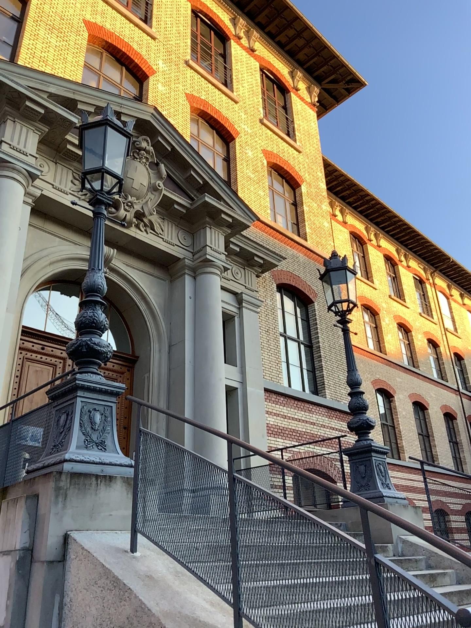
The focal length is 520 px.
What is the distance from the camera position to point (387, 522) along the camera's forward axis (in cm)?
193

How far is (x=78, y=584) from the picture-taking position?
10.4 feet

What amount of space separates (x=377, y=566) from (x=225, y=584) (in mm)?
1086

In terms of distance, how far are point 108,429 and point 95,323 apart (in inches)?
38.3

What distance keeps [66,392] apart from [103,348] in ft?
1.56

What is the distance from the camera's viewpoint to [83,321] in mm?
4660

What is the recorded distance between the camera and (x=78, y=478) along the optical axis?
367cm

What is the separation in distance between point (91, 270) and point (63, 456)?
1725 mm

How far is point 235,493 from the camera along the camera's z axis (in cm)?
282

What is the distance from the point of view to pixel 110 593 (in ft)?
9.64

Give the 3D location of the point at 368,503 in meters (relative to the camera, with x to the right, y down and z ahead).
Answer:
(0.52, 0.75, 2.01)

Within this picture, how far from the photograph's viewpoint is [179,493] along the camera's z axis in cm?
322

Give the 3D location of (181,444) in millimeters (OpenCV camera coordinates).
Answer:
(-339, 874, 3338)

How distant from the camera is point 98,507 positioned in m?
3.65

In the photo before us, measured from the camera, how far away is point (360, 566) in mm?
2039

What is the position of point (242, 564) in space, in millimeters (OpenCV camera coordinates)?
(43, 1308, 2656)
